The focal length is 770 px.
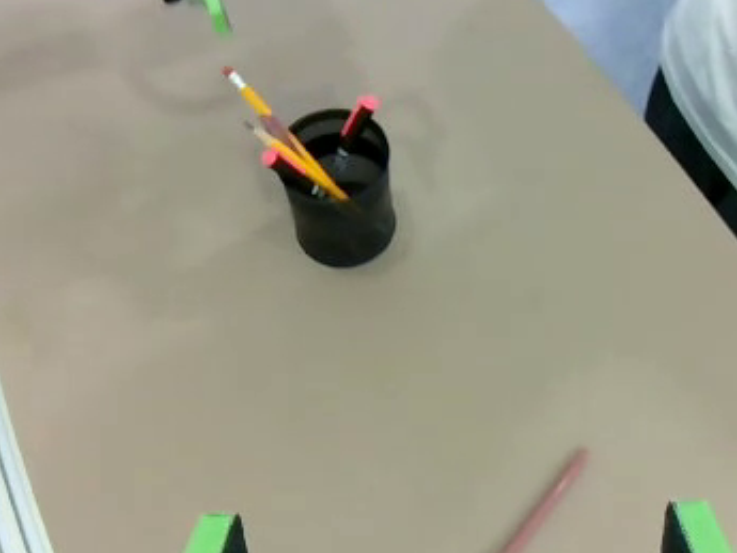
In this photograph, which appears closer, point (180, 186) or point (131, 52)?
point (180, 186)

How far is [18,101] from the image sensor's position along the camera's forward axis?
0.73m

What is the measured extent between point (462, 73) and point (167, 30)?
1.005 feet

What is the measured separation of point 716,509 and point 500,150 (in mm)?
345

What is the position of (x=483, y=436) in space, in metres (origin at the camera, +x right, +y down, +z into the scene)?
(0.082, 0.115, 0.544)

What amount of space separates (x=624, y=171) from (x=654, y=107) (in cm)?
29.9

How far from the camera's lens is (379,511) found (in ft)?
1.72

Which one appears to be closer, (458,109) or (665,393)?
(665,393)

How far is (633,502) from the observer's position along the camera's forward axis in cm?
51.1

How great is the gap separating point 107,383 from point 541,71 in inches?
18.51

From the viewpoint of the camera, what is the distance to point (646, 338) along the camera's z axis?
22.35 inches

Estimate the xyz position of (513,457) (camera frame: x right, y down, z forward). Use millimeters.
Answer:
(102, 129, 535)

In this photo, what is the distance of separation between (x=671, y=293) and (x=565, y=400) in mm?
128

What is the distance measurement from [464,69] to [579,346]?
11.36 inches

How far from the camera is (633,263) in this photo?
0.60 metres

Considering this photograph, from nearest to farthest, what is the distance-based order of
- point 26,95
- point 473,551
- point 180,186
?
point 473,551 < point 180,186 < point 26,95

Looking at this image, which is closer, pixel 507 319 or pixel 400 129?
pixel 507 319

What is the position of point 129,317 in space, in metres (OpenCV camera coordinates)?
(-0.195, 0.032, 0.611)

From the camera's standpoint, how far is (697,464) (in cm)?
51.9

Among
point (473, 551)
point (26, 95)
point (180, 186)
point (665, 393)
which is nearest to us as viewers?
point (473, 551)

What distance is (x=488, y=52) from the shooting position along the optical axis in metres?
0.71

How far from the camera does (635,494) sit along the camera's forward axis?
0.51m

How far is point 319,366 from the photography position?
0.58 m
